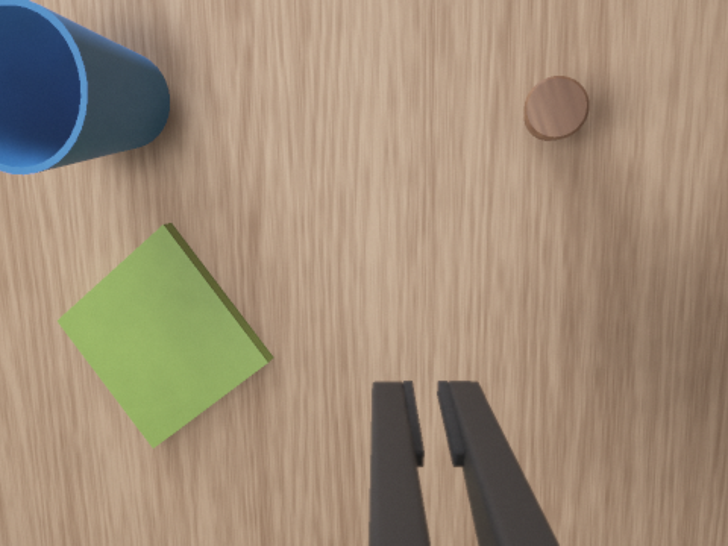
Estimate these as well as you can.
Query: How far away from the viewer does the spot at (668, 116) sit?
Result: Estimated at 11.2 inches.
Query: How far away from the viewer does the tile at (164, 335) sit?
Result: Estimated at 13.8 inches.
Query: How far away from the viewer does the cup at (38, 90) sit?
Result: Estimated at 12.2 inches.
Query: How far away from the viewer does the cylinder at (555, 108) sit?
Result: Estimated at 9.2 inches.
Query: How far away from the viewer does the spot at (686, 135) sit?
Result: Estimated at 11.2 inches.
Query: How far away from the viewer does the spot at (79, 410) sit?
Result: Estimated at 15.0 inches.
